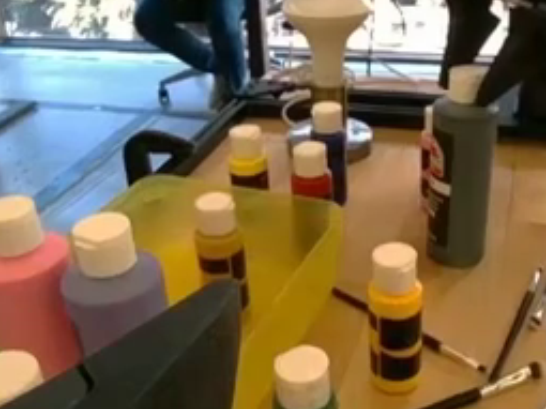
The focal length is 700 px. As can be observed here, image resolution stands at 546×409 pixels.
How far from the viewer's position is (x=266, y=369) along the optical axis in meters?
0.448

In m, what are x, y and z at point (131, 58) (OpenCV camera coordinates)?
(-0.769, -0.804, 3.880)

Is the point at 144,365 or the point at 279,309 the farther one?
the point at 279,309

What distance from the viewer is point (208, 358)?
0.089 m

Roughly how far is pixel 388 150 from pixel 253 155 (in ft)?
0.759

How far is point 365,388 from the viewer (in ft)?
1.505

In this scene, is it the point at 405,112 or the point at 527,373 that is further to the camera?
the point at 405,112

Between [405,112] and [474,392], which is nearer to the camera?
[474,392]

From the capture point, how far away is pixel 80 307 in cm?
33.9

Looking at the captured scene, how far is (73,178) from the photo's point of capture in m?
2.659

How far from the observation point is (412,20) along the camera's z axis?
3253 mm

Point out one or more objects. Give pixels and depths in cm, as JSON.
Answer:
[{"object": "grey squeeze bottle", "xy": [457, 185], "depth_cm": 53.1}, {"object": "small paint bottles", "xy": [392, 313], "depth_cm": 42.1}]

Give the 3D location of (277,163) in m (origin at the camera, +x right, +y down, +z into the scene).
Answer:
(0.007, -0.045, 0.763)

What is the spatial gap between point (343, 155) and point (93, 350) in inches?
14.16

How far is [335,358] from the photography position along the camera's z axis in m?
0.487

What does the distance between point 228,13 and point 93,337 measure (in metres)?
2.289

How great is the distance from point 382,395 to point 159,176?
0.885 feet

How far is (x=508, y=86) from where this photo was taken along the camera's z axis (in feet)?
1.630
